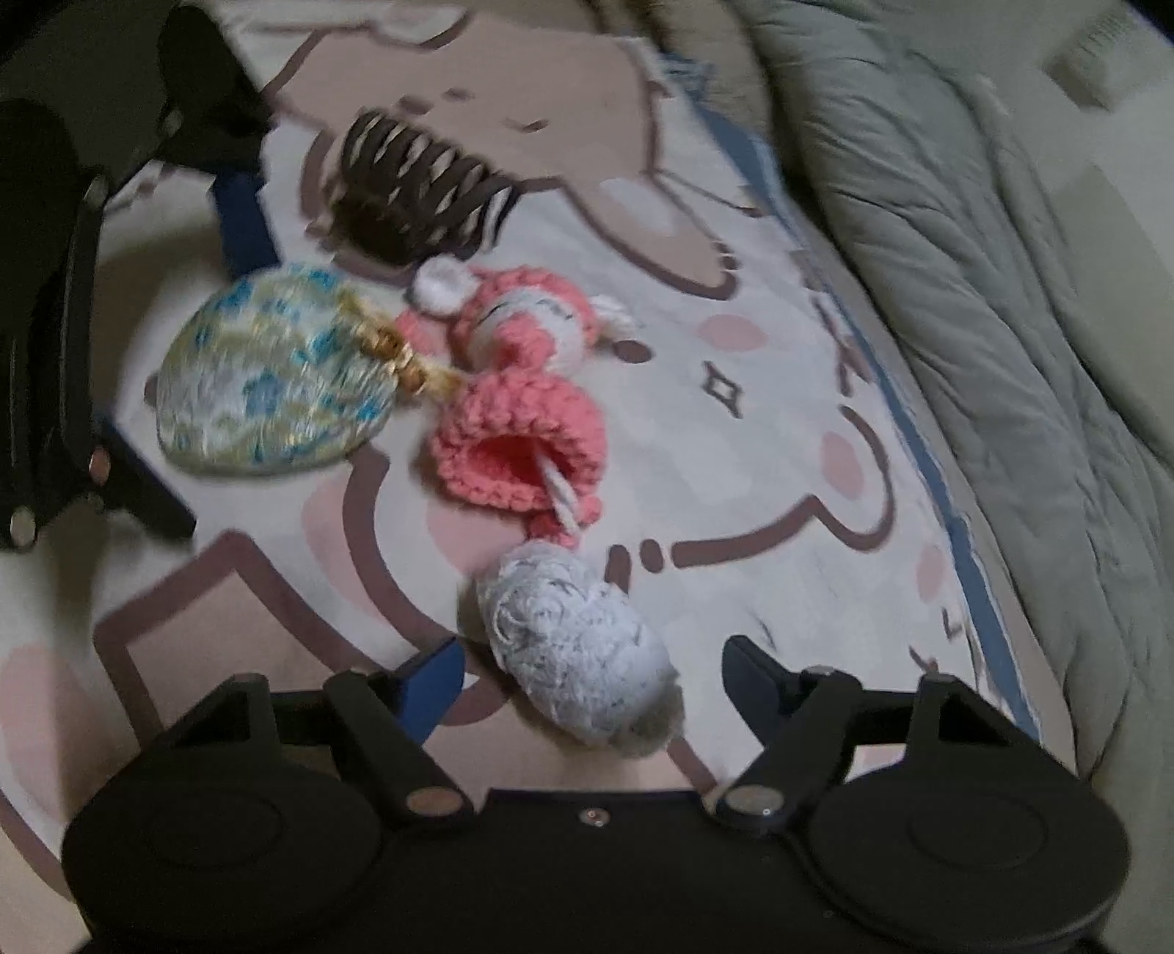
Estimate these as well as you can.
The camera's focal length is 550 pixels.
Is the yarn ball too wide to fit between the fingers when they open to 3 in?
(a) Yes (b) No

b

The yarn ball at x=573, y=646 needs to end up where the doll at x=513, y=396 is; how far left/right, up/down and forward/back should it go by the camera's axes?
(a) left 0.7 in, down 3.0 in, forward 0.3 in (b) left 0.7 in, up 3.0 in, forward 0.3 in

b

